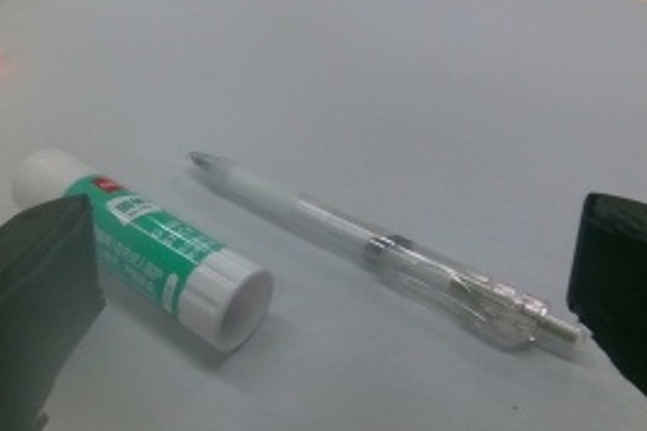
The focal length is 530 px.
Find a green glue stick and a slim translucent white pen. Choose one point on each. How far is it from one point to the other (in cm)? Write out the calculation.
Green glue stick: at (177, 265), depth ≈ 14.3 cm
Slim translucent white pen: at (508, 317), depth ≈ 15.1 cm
Difference across the image ≈ 9.4 cm
Depth difference = 15.1 − 14.3 = 0.8 cm
Distance = √(difference across the image² + depth difference²) = √(9.4² + 0.8²) = 9.4 cm
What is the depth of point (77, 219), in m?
0.08
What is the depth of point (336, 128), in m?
0.23
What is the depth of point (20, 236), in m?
0.08
